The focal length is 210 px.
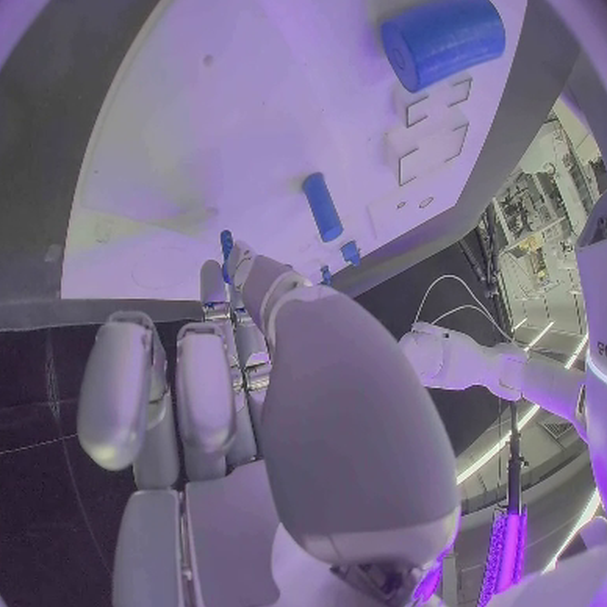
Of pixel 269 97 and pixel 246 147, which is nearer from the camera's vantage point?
pixel 269 97

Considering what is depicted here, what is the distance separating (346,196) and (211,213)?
123 millimetres

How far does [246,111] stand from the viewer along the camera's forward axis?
0.09 metres

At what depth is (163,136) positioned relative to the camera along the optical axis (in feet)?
0.27

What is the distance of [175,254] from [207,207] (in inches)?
2.45

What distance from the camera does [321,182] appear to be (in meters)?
0.15

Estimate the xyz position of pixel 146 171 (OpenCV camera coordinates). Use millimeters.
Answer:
(-88, -63, 93)

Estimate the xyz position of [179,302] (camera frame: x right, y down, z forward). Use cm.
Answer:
(-16.9, -0.4, 25.9)

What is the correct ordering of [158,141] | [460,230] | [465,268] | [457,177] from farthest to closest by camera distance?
[465,268], [460,230], [457,177], [158,141]

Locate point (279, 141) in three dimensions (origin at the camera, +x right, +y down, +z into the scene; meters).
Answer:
(-0.014, -0.081, 0.118)

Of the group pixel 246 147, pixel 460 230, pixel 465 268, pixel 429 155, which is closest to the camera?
pixel 246 147

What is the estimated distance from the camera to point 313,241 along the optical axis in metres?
0.26

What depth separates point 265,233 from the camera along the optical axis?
0.21m

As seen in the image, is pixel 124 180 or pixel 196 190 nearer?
pixel 124 180

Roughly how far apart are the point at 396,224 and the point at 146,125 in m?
0.31

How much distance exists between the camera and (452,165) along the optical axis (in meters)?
0.20

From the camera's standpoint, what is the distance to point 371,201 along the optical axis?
0.714ft

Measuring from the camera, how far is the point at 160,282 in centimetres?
20.2

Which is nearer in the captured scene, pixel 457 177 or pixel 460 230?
pixel 457 177

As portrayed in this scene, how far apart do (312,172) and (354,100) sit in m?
0.06

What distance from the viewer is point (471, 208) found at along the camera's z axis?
0.38 meters

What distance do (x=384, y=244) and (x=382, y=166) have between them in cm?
23.5

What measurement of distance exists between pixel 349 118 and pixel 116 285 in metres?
0.24
